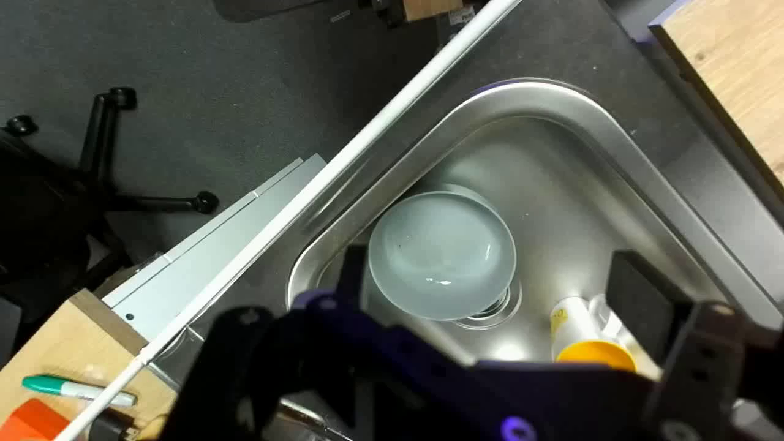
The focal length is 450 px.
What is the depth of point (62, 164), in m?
1.43
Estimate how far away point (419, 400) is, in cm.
8.0
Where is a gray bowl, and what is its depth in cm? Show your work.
Pixel: (442, 258)
Edge pixels: (442, 191), (442, 321)
Size in the image = 321 - 191 = 130 px
Actual size ≈ 16.8 cm
Distance = focal length * actual size / size in the image = 450 * 16.8 / 130 = 58.2 cm
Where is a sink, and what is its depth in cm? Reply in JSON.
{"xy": [552, 174], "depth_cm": 55.2}
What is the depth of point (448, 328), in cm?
66.0
